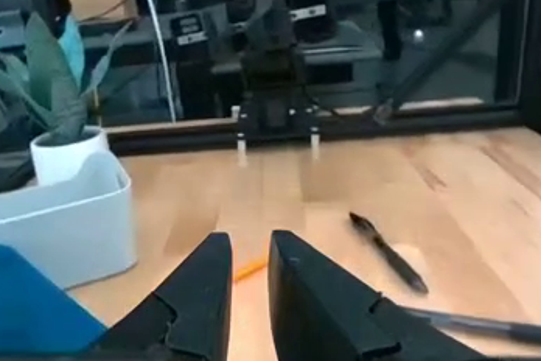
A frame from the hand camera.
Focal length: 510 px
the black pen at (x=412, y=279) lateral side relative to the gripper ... right
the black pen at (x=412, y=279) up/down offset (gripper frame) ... down by 0.162 m
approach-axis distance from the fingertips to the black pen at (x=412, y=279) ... 0.244 m
